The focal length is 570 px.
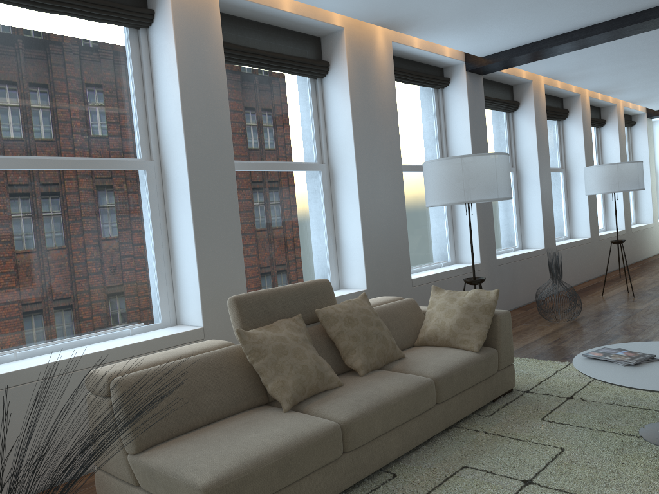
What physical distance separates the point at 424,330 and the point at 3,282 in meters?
2.66

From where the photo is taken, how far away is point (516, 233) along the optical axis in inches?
319

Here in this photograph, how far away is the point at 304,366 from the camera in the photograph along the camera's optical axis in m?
3.00

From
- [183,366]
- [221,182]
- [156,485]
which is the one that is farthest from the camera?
[221,182]

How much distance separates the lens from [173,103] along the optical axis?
385cm

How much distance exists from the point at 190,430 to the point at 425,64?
509 cm

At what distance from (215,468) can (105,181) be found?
2234 millimetres

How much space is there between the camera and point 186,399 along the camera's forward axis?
2.70m

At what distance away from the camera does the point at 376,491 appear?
106 inches

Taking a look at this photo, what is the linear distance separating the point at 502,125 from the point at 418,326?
4850 millimetres

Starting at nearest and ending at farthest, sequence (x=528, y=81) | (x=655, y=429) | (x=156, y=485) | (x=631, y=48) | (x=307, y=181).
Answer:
1. (x=156, y=485)
2. (x=655, y=429)
3. (x=307, y=181)
4. (x=631, y=48)
5. (x=528, y=81)

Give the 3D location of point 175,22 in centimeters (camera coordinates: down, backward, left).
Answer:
(-149, -378, 102)

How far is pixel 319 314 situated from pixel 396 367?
58 centimetres

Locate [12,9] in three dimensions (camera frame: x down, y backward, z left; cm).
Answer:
(-142, -340, 189)

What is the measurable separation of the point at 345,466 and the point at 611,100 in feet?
32.3

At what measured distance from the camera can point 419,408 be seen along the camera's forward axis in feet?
10.2

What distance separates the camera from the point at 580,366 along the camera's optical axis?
3.08 meters

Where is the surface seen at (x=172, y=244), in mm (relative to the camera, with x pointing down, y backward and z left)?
(-16, -4030, 1111)

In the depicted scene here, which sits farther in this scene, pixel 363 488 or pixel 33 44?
pixel 33 44

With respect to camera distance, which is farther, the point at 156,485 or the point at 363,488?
the point at 363,488

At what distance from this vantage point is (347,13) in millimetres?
4668

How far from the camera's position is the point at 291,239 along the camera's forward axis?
16.2 feet

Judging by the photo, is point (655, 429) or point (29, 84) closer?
point (655, 429)
